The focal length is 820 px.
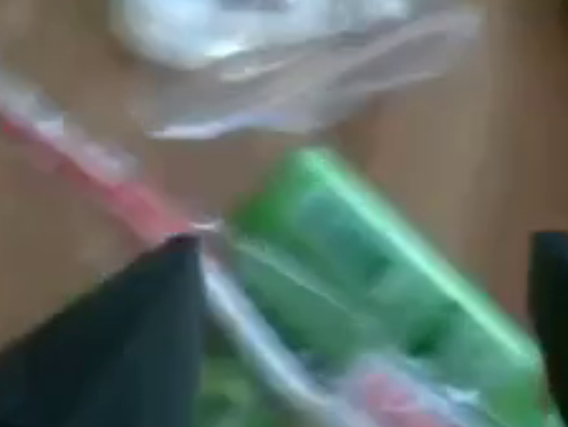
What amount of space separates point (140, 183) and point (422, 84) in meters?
0.077

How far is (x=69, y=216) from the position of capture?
196mm

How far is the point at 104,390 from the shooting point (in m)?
0.068

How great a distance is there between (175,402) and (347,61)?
131 millimetres

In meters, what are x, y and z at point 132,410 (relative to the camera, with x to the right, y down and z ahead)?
(-0.014, 0.017, 0.076)

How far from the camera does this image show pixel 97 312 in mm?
81

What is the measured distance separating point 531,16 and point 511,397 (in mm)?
103

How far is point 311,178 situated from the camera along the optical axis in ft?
0.598

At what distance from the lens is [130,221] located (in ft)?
0.650

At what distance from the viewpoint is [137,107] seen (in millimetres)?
202

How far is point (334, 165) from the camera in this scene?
0.186m

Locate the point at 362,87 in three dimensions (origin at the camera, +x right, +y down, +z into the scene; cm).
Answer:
(2.0, -3.3, 21.0)

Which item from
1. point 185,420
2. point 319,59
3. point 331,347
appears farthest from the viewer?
point 319,59

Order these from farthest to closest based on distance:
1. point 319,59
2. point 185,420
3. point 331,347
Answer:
point 319,59
point 331,347
point 185,420

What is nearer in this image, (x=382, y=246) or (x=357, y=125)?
(x=382, y=246)

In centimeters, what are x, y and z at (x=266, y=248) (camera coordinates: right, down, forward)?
(-0.4, 0.7, 17.8)

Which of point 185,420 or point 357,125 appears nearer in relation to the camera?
point 185,420

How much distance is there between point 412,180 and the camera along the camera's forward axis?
20.9cm

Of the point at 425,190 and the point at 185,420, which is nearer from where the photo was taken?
the point at 185,420

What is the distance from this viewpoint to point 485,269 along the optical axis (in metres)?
0.209

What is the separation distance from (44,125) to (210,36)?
50 millimetres

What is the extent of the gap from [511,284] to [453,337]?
1.46 inches

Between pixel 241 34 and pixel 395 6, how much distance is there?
0.140ft
